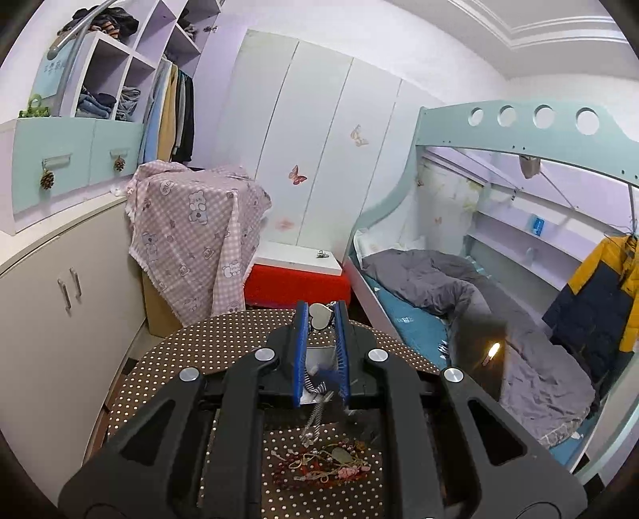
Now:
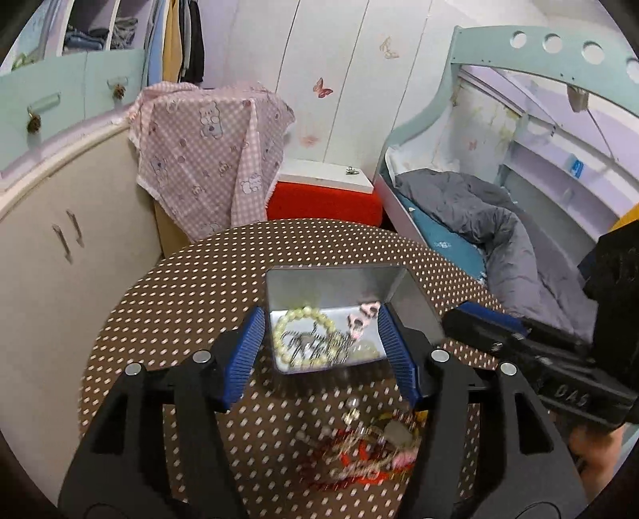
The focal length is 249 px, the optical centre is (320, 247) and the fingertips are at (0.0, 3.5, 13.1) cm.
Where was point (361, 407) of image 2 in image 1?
[315, 438]
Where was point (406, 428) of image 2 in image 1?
[348, 452]
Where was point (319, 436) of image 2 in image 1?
[286, 454]
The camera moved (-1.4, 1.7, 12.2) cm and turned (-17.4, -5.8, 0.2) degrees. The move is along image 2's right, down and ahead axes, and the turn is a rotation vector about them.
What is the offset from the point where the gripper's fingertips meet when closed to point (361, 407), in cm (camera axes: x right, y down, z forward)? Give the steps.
In image 1: (315, 438)
Lens distortion: too large to triangulate
Depth by eye ≈ 18.2 cm
Right of the camera ≈ 3.6 cm
Down from the camera ≈ 14.0 cm
Offset = (right, down, depth) − fingertips = (3.6, 14.0, 18.2) − (0.0, 3.5, 13.1) = (3.6, 10.5, 5.1) cm
Would the fingertips close on that exact spot? no
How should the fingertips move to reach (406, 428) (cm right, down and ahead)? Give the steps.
In image 1: (348, 452)
Lens distortion: too large to triangulate
Depth by eye ≈ 16.6 cm
Right of the camera ≈ 7.6 cm
Down from the camera ≈ 16.0 cm
Offset = (right, down, depth) − fingertips = (7.6, 16.0, 16.6) − (0.0, 3.5, 13.1) = (7.6, 12.5, 3.5) cm
Would the fingertips close on that exact spot? no
